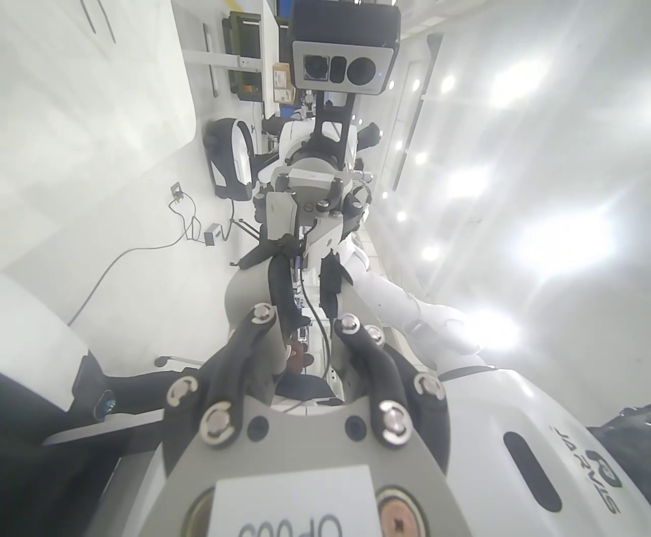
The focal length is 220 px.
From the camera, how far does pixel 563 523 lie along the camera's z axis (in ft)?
0.739

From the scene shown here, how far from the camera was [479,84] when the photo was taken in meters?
4.106

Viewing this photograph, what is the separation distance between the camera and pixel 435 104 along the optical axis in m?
4.834

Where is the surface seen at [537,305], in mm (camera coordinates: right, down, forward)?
(3442, 590, 3476)

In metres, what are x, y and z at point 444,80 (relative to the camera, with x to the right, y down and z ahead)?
(2.670, -3.790, 4.620)

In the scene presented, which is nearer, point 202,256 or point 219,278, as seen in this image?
point 202,256

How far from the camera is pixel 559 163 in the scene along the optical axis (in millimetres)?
3274

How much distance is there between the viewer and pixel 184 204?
1.704 meters

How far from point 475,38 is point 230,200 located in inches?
209.95

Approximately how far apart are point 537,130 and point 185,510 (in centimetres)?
537.2

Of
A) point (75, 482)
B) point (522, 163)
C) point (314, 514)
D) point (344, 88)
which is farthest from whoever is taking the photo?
point (522, 163)

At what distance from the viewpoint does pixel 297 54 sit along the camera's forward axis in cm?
13.9

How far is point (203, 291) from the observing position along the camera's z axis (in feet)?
6.787

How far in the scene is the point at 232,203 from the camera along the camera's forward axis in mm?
2802

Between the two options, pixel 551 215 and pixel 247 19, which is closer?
pixel 247 19

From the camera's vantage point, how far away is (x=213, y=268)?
2.283m

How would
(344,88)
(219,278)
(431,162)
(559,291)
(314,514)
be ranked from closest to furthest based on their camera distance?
(314,514) < (344,88) < (219,278) < (559,291) < (431,162)

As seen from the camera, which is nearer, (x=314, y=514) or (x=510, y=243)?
(x=314, y=514)

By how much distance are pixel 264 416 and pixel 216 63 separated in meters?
2.079

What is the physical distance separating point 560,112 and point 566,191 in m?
1.171

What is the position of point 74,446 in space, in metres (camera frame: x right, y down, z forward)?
(-0.457, 0.343, 0.433)

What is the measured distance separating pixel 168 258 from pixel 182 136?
4.513 feet

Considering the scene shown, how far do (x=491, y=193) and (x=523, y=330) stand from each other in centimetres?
238.5
